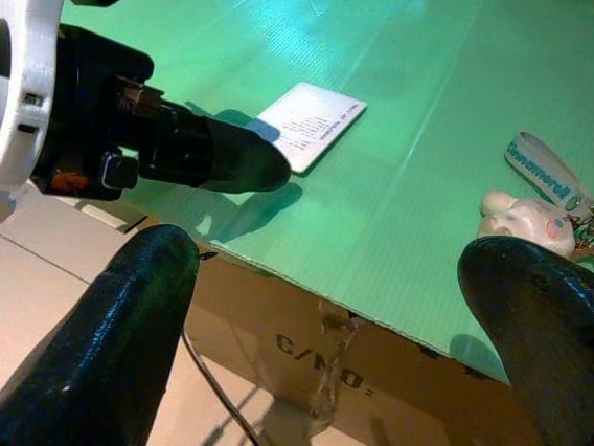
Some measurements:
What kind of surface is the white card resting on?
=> It is resting on a green, finely ridged sheet.
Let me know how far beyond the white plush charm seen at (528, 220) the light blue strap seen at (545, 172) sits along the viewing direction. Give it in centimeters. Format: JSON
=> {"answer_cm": 3.3}
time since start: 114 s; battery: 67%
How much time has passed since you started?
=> 114 seconds
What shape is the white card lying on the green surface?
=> Rectangular with rounded corners
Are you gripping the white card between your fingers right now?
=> No, the white card is lying flat and isn't gripped between my fingers.
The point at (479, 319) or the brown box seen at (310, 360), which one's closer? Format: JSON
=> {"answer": "point at (479, 319)"}
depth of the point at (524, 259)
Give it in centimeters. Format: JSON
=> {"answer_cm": 8.1}
